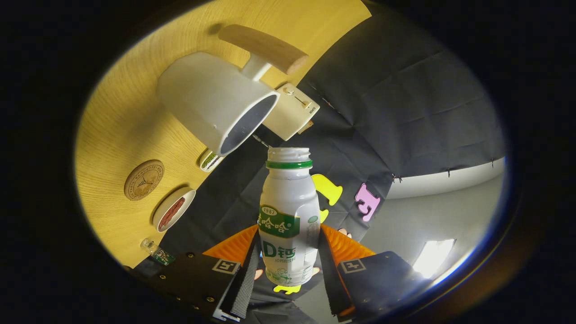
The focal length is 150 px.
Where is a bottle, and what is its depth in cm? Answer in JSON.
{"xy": [289, 216], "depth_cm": 10.2}
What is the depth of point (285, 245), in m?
0.103
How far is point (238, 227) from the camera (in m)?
0.802
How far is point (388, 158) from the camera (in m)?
1.417
